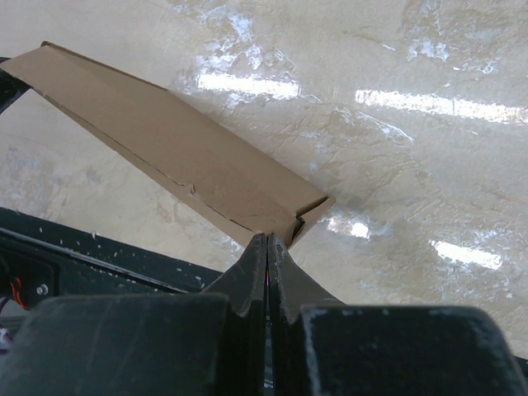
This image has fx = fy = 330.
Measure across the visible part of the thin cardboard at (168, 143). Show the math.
True span ≈ 20.3 cm
Opposite edges: (29, 53), (305, 232)
Apparent span = sqrt((305 - 29)^2 + (232 - 53)^2) = 329 px
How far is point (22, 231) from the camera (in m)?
0.43
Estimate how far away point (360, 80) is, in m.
0.27
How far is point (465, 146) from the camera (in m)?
0.25
